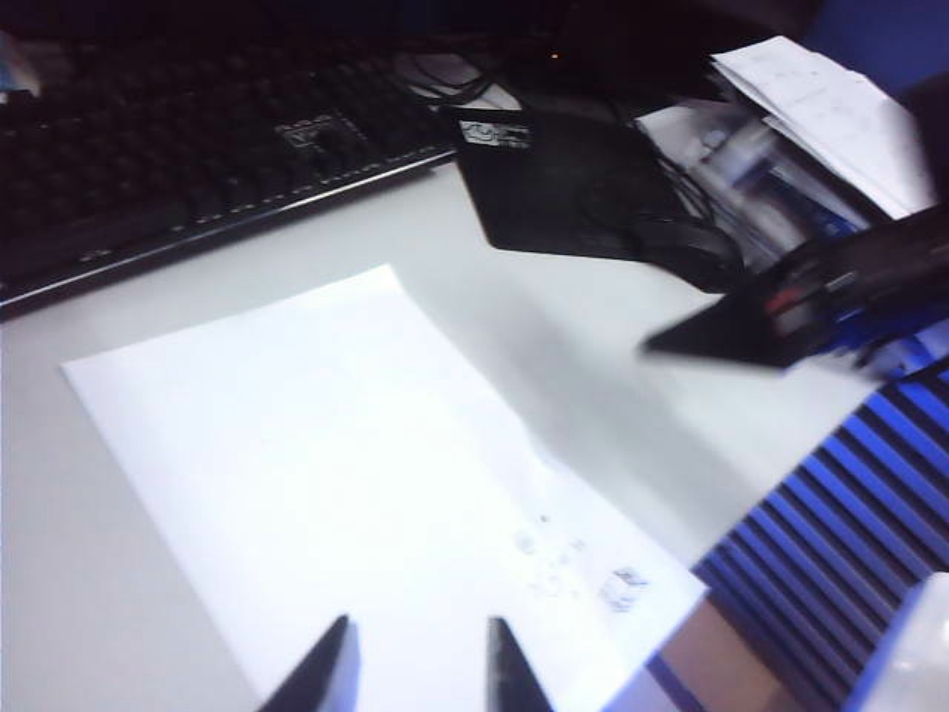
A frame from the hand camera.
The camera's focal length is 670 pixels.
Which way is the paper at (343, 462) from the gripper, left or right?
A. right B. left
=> B. left
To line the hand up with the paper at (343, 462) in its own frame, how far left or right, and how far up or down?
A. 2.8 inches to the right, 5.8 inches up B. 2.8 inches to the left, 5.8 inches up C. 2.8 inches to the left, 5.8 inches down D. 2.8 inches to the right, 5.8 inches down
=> C. 2.8 inches to the left, 5.8 inches down
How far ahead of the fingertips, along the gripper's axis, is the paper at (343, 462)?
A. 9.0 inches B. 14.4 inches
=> A. 9.0 inches
